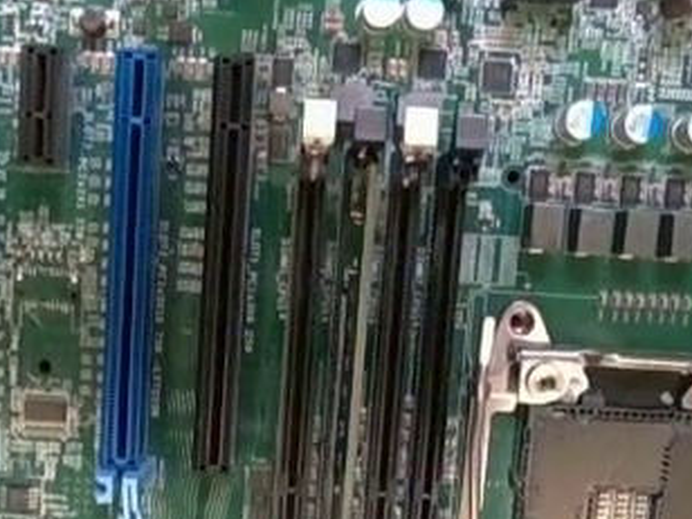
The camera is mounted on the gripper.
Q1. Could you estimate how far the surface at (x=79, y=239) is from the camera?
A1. 7.6 inches

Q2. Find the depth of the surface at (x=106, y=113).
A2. 7.6 inches

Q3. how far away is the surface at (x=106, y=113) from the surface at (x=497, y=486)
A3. 4.8 inches

